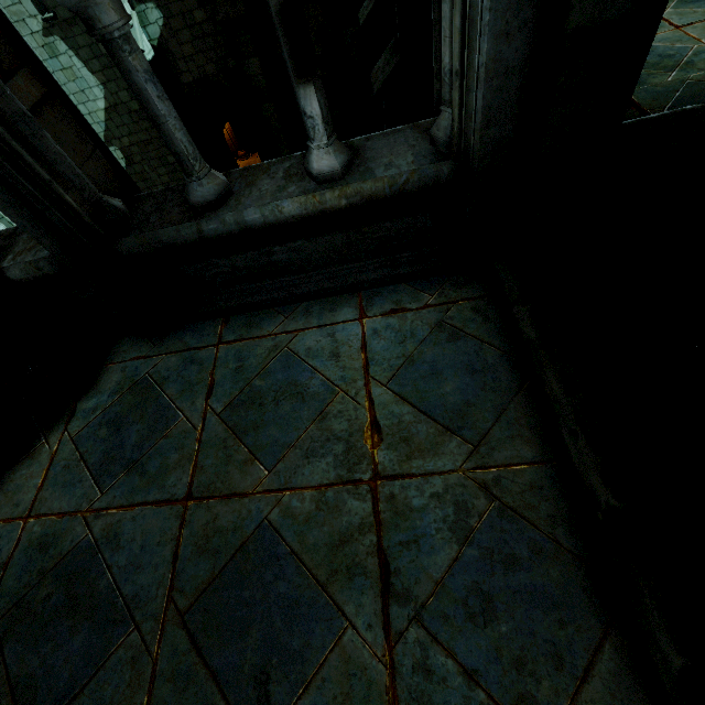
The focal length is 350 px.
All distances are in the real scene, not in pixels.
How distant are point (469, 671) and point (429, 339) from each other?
199cm

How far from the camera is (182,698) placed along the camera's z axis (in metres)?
1.91

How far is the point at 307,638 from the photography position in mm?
1938

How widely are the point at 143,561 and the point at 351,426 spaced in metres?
1.65

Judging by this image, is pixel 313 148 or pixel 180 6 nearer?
pixel 313 148

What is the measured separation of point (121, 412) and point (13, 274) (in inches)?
56.8

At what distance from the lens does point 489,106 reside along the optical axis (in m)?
2.03

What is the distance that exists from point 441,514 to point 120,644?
208cm

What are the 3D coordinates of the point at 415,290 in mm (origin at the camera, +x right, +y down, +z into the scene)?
(560, -551, 3119)

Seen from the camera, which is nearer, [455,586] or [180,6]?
[455,586]

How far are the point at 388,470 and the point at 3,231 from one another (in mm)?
4164

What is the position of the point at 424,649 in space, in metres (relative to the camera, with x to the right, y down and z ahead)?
(0.37, 1.52, 1.81)

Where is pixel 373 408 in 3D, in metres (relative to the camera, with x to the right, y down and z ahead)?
(0.16, 0.41, 2.60)

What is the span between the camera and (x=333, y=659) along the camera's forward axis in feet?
6.12

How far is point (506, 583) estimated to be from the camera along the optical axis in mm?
1882

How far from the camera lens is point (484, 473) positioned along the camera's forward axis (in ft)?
7.20

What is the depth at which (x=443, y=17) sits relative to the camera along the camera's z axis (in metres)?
1.99

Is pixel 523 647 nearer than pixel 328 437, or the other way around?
pixel 523 647

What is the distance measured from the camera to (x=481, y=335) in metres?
2.73

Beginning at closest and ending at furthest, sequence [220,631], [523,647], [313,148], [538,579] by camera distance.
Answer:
[523,647]
[538,579]
[220,631]
[313,148]

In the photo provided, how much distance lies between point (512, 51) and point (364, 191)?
1.09 m

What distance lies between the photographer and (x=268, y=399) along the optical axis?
112 inches

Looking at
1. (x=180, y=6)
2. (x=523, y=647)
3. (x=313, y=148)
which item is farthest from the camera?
(x=180, y=6)
